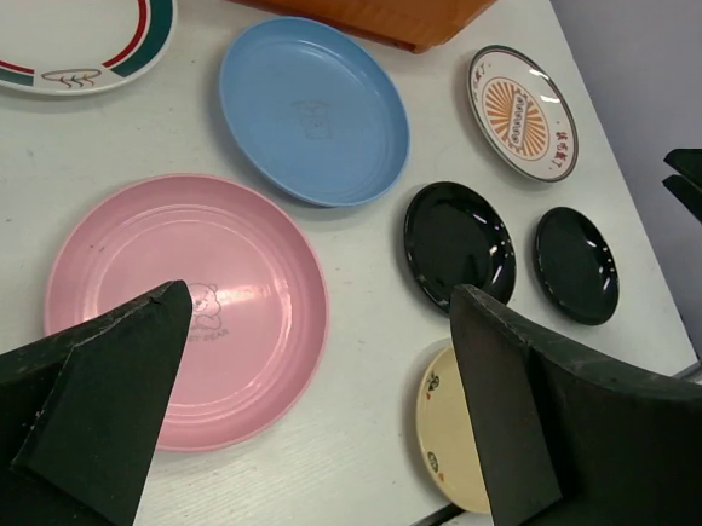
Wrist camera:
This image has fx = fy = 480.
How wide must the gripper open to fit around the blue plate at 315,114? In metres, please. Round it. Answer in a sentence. The blue plate at 315,114 has a width of 0.20 metres.
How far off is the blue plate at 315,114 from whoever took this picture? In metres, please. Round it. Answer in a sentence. The blue plate at 315,114 is at a depth of 0.47 metres.
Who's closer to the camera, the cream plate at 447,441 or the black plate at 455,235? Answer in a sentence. Between the cream plate at 447,441 and the black plate at 455,235, the one closer to the camera is the cream plate.
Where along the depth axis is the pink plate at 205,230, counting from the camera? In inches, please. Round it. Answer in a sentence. The z-distance from the camera to the pink plate at 205,230 is 15 inches.
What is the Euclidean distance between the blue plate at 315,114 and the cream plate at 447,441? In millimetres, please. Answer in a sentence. Going straight from the blue plate at 315,114 to the cream plate at 447,441 covers 332 millimetres.
